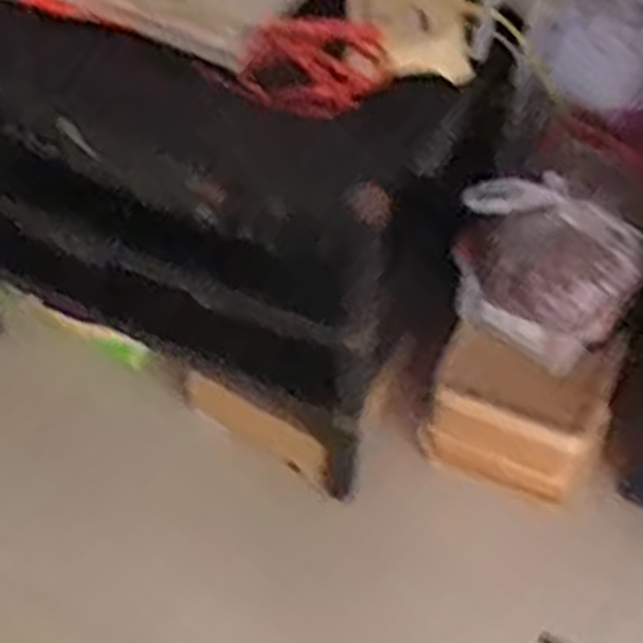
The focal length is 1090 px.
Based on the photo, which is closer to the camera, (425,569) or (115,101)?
(115,101)

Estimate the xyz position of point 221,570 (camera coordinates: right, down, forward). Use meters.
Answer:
(-0.134, 0.333, 1.467)

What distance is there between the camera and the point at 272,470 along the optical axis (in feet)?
5.053

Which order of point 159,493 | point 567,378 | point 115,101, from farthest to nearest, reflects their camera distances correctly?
point 159,493
point 567,378
point 115,101

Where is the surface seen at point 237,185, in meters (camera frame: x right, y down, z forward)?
(-0.095, -0.153, 1.222)

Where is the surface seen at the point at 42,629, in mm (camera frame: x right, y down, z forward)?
(-359, 396, 1408)

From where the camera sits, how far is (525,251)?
1.249 m

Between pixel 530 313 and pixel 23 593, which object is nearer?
pixel 530 313

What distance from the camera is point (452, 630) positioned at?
1430mm

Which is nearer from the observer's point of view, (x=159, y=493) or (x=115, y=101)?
(x=115, y=101)

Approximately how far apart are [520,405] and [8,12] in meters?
0.784

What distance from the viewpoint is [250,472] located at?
1.547 metres

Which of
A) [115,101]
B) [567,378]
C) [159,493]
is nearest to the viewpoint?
[115,101]

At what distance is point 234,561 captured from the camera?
4.844 feet

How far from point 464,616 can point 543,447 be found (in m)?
0.245

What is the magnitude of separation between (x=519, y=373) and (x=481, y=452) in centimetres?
12.8

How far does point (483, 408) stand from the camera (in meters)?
1.422

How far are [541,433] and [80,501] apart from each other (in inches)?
26.18

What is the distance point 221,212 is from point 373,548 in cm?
51.1

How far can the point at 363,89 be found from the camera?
3.789 feet

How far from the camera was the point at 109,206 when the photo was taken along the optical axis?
136.1 centimetres

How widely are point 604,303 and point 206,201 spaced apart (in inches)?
18.62

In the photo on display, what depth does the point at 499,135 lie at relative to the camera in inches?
55.87
